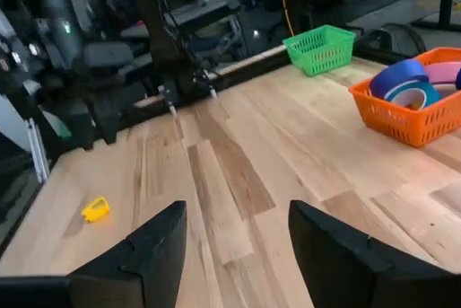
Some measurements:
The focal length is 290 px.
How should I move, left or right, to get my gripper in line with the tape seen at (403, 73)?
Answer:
Right.
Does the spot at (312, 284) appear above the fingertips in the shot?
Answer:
No.
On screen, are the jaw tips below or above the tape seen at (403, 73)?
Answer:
Below.
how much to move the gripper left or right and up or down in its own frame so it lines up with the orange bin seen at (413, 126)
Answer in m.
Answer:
Right by 0.210 m / down by 0.020 m.
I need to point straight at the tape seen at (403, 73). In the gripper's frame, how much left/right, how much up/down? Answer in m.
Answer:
Right by 0.214 m / up by 0.034 m.
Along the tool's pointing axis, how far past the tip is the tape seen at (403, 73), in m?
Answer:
Approximately 0.264 m.
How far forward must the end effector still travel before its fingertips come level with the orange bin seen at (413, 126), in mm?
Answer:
Approximately 219 mm.
